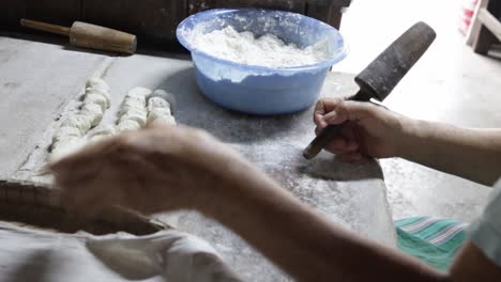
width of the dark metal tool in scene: 5.0 centimeters.
